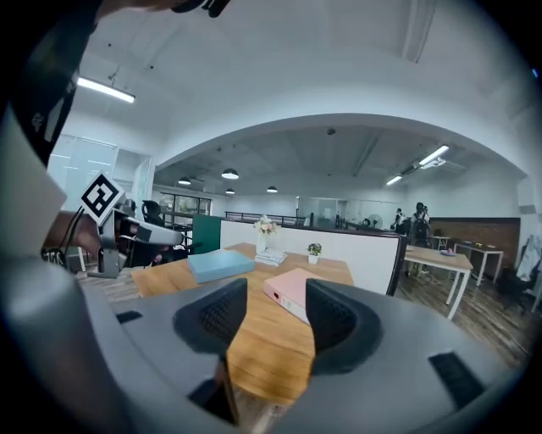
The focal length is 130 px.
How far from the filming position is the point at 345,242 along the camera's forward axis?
948mm

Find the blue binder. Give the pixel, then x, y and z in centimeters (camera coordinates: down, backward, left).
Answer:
(221,264), at (25.1, -60.4, 28.4)

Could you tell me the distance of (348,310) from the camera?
0.052 metres

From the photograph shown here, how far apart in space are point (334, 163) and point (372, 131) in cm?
214.8

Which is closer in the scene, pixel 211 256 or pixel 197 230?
pixel 211 256

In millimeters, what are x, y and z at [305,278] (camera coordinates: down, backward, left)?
(290, -543, -132)

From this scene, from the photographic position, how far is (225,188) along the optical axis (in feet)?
22.073

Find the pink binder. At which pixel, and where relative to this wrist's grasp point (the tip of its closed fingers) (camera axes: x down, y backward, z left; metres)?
(292,294), offset (0.234, -0.311, -0.065)

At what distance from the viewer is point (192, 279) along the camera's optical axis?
0.501m

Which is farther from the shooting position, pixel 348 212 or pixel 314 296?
pixel 348 212

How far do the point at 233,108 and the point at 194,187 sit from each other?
522.5cm

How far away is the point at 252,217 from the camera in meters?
6.889

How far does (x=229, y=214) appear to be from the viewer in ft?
23.385

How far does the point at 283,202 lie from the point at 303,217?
50.49 inches

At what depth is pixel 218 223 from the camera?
144.9 cm

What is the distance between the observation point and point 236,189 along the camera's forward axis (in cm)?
697.0

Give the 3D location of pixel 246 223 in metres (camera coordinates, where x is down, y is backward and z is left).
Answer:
(0.083, -1.300, 0.317)

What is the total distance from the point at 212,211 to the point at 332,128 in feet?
22.250

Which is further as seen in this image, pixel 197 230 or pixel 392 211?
pixel 392 211
